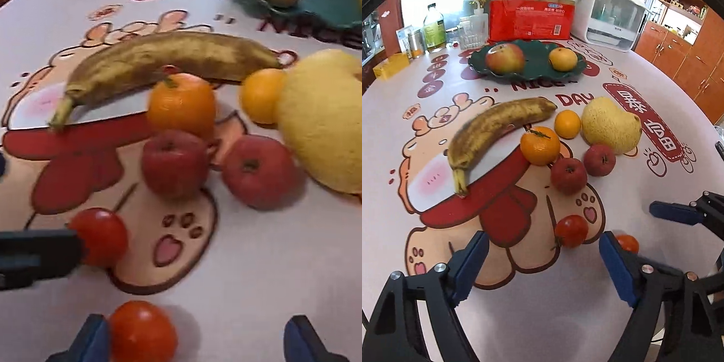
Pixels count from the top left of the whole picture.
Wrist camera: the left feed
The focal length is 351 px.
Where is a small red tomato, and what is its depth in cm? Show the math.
Position in the image: (100, 237)
Edges: (89, 208), (113, 266)
Size in the image = √((113 - 89)² + (266 - 208)²) = 63 px
Real size ≈ 2.8 cm
Depth = focal length × real size / size in the image = 351 × 2.8 / 63 = 15.6 cm
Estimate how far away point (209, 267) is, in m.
0.158
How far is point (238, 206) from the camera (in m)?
0.173
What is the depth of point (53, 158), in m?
0.208
